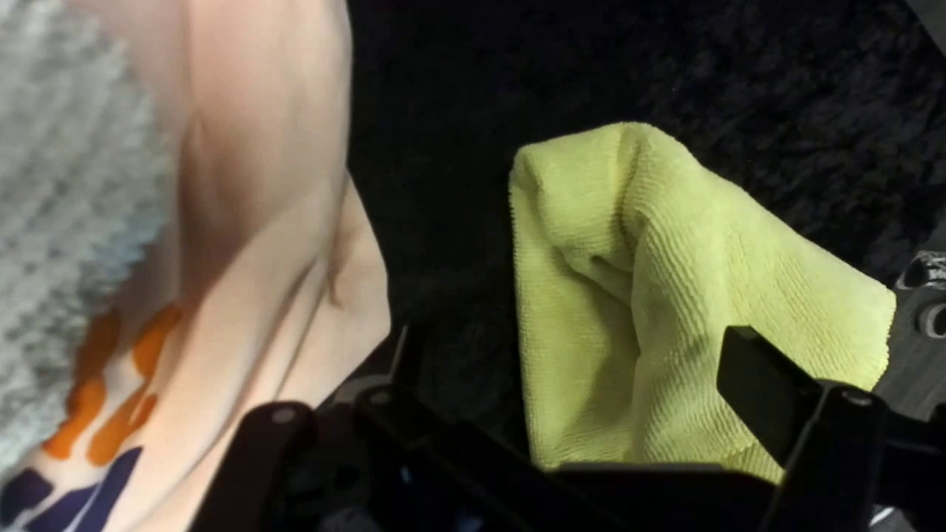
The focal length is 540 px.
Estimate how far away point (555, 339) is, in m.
0.206
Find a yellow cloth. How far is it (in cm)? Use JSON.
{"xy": [688, 281], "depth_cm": 17.5}
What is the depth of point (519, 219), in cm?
19.4
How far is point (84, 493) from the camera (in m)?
0.125
